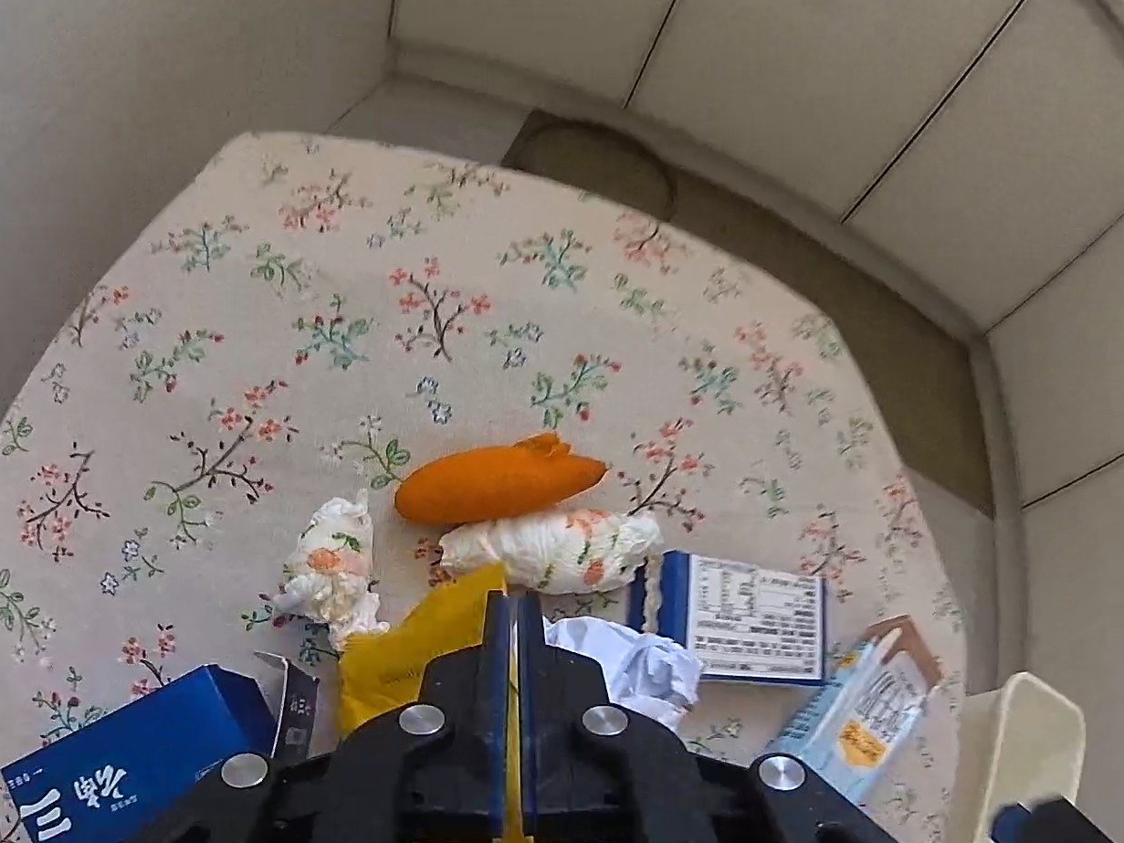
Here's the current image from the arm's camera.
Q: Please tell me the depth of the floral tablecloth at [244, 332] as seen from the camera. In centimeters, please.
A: About 25.1 centimeters.
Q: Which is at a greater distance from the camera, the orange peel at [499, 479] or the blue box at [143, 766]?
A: The orange peel.
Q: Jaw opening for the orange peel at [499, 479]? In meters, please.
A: About 0.030 meters.
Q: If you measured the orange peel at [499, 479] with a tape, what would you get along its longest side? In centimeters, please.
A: About 8.6 centimeters.
